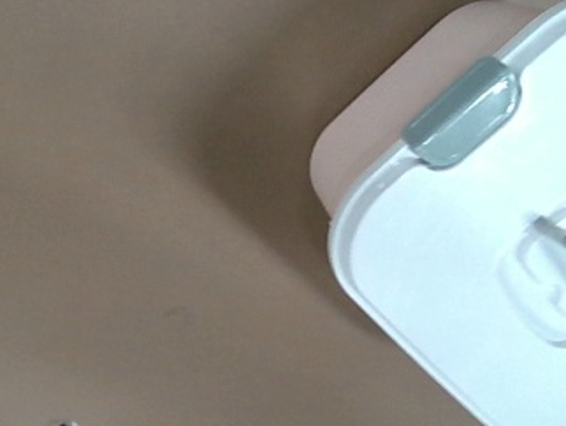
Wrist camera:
Prompt: How far is the point at (484,60) from me, looking through this camera?
Response: ~403 millimeters.

Prompt: How far is the point at (129,76) from me, looking through this camera?
Response: ~496 millimeters.

Prompt: How far is the point at (522,319) from me, looking through this camera?
Response: ~487 millimeters.

Prompt: How far is the point at (87,150) from me, looking through this camera?
Response: ~511 millimeters.

Prompt: How far is the point at (366,365) from me, looking through this camera?
Response: ~678 millimeters.

Prompt: How far is the point at (217,95) from me, looking through this camera?
Response: ~521 millimeters.

Prompt: Report the point-to-point distance between the point at (217,95) and the point at (522,319).
Response: ~269 millimeters.

